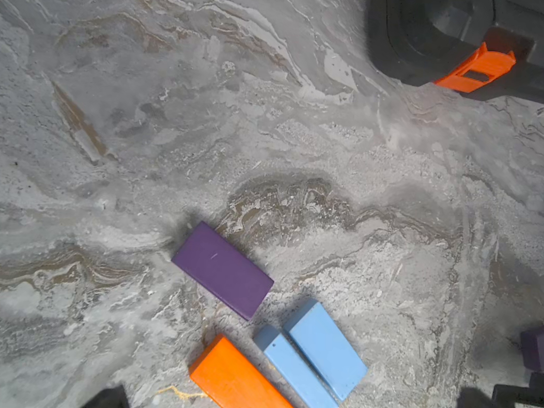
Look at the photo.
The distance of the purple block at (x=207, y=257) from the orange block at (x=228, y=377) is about 69 mm.
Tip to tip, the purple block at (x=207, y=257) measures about 59 mm.
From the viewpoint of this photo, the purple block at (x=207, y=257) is 211 mm away.
